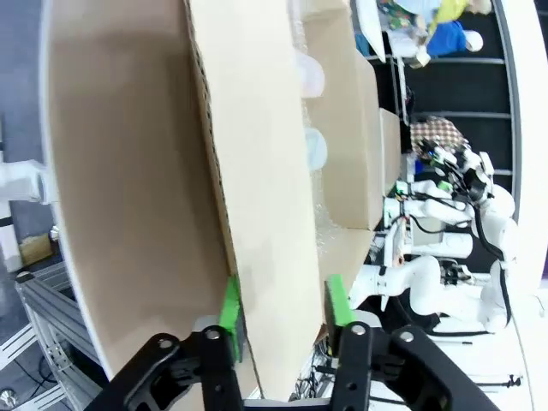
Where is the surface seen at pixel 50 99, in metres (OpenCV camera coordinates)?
(-0.138, -0.068, 0.148)

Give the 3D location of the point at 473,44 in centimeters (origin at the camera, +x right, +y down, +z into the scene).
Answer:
(186.4, -154.5, 218.0)

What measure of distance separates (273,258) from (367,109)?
424 millimetres

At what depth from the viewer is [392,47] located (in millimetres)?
2612

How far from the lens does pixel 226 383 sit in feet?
0.282

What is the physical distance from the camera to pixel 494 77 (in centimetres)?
341.8

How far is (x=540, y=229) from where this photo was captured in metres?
3.444

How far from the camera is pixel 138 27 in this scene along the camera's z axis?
19.9cm

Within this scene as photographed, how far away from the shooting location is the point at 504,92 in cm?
339.2

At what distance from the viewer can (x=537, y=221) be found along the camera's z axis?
11.328 feet

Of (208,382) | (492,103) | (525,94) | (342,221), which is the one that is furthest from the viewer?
(492,103)

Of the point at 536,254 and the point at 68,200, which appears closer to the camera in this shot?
the point at 68,200

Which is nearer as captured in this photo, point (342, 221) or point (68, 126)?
point (68, 126)

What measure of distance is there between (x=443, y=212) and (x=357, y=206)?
1.724 m

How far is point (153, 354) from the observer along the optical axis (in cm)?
9.5

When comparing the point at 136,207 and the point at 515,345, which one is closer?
the point at 136,207

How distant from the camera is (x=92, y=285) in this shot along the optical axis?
0.184 meters

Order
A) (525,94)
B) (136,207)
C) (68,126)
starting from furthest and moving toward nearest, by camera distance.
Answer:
(525,94)
(136,207)
(68,126)

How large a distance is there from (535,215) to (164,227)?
5124 millimetres

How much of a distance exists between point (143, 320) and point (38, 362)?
1126 millimetres

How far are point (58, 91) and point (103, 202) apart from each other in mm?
82

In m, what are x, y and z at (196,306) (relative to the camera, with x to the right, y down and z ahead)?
(-0.072, 0.090, 0.274)

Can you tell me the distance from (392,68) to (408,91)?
0.423m
